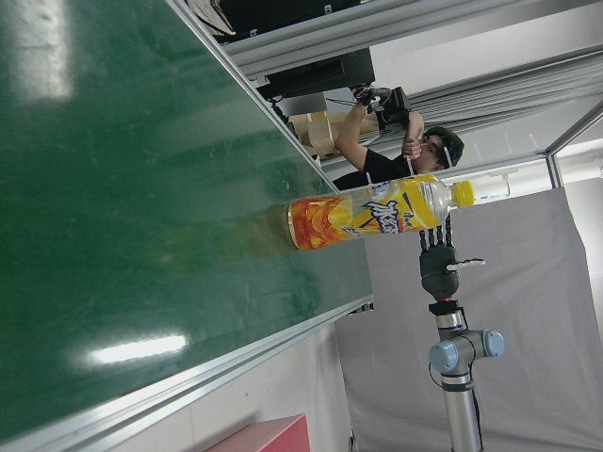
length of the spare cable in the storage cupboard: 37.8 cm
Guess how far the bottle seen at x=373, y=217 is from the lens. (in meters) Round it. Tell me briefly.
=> From the viewpoint of this photo, the bottle seen at x=373, y=217 is 0.51 m away.
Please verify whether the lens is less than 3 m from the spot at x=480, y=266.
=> Yes
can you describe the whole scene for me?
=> the view is tilted, showing a glossy green tabletop with a yellow and orange labelled drink bottle on it. behind it there's a person in a black top holding up some dark equipment, and a robot arm with a dark hand. pale grey curtains hang in the background, and part of something red shows at the bottom.
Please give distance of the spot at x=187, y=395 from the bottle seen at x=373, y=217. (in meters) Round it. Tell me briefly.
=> distance from the spot at x=187, y=395 to the bottle seen at x=373, y=217 is roughly 0.32 m
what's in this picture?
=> a drink bottle with a yellow cap stands on a shiny green table, with a robot arm and a person in the background.
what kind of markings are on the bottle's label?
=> it has dark lettering on a yellow background, with orange and red artwork lower down.
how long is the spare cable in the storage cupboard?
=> 37.8 cm
